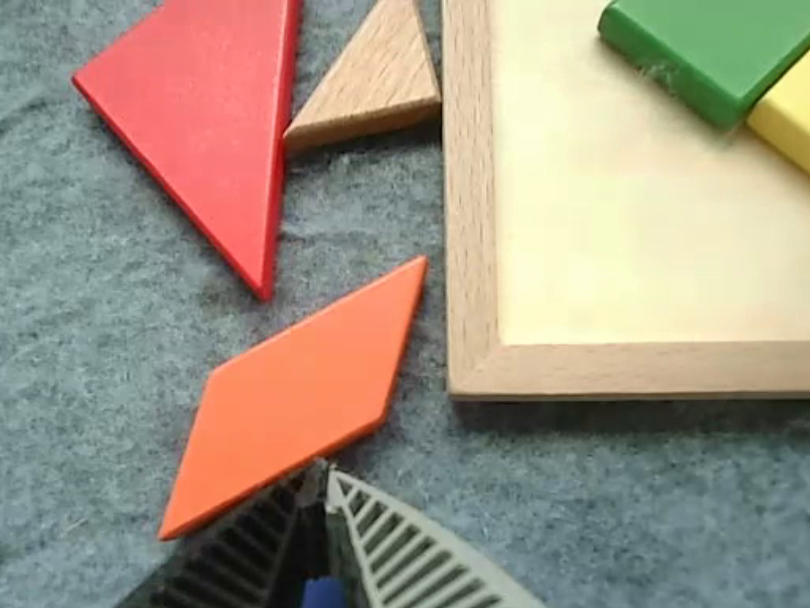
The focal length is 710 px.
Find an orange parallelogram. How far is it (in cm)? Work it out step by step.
Location: (305, 397)
Edges: (262, 342), (325, 456)
Apparent size = √((325 - 262)² + (456 - 342)²) = 130 px
Real size ≈ 2.6 cm
Distance from the camera = focal length × real size / apparent size = 710 × 2.6 / 130 = 14.2 cm
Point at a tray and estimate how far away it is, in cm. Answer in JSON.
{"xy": [469, 190], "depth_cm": 14.3}
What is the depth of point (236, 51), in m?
0.15
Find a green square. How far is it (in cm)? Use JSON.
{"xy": [722, 48], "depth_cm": 14.2}
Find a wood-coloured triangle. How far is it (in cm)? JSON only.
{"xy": [375, 81], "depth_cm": 15.1}
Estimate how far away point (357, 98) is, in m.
0.15
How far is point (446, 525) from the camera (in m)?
0.14
